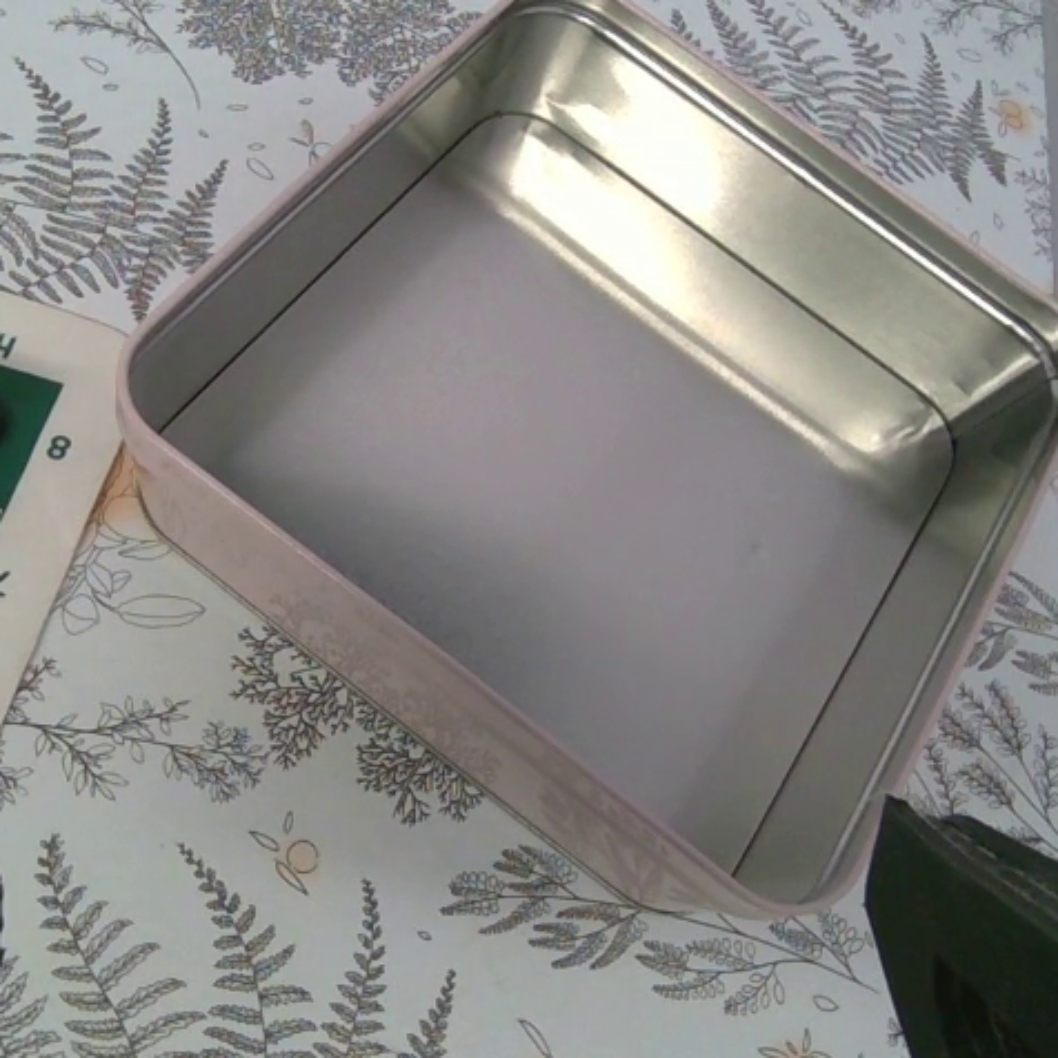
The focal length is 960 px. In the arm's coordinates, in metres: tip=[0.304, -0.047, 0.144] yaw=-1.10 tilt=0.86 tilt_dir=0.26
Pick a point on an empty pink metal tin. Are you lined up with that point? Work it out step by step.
Empty pink metal tin: pixel (601, 423)
Where the gripper would land if it went straight down: (324, 910)
Error right in the image ≈ 0.072 m
Error up in the image ≈ 0.131 m
Image right, in the arm's axes = (cos(yaw), sin(yaw)) = (cos(-1.10), sin(-1.10)) = (0.454, -0.891)
Image up, in the arm's axes = (-sin(yaw), cos(yaw)) = (0.891, 0.454)
Move = error right * image right + error up * image up = 0.072 * (0.454, -0.891) + 0.131 * (0.891, 0.454) = (0.149, -0.005) m
New position = tip + move = (0.304, -0.047) + (0.149, -0.005) = (0.453, -0.052) m
Distance to move = sqrt(0.149^2 + (-0.005)^2) = 0.149 m
Lined up (within 0.02 m)? 0.149 >= 0.02, so no
